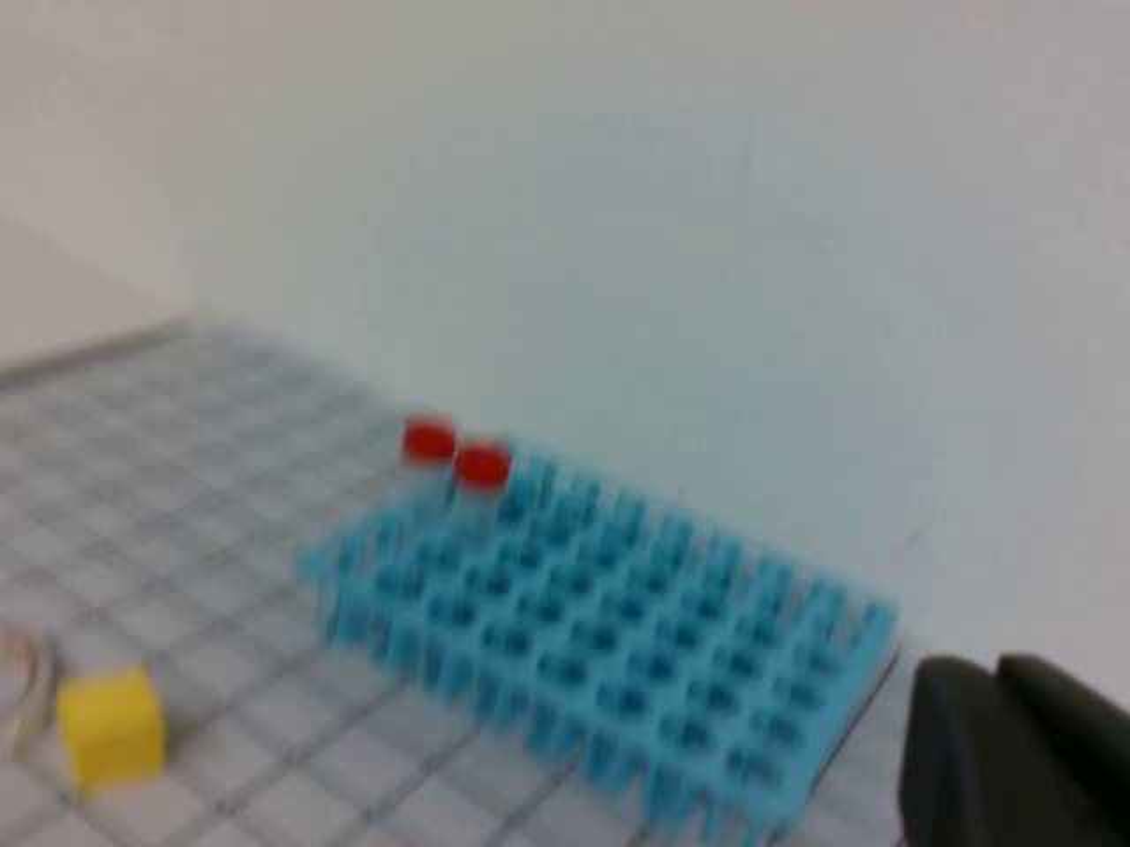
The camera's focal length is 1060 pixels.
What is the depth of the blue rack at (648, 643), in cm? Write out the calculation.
Actual size ~ 25.7 cm
Edges: (352, 526), (837, 742)
Size in pixels = sqrt((837 - 352)**2 + (742 - 526)**2) = 531 px
Depth = focal length * actual size / size in pixels = 1060 * 25.7 / 531 = 51.3 cm
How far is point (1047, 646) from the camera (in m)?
0.575
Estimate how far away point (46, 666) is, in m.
0.490
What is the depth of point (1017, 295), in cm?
53.3
